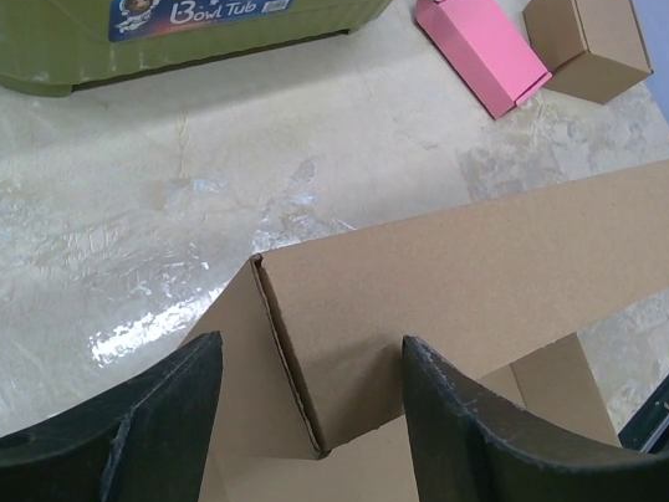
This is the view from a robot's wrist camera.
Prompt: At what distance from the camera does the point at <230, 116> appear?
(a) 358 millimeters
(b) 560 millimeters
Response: a

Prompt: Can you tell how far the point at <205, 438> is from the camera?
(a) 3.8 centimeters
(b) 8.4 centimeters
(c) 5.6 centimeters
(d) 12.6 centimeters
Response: d

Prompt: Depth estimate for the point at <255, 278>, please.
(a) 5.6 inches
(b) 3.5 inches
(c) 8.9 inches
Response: a

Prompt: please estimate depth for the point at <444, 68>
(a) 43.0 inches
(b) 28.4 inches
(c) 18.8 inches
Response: c

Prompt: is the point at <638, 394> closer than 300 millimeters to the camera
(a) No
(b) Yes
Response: a

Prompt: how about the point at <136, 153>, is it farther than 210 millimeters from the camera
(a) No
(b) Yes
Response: b

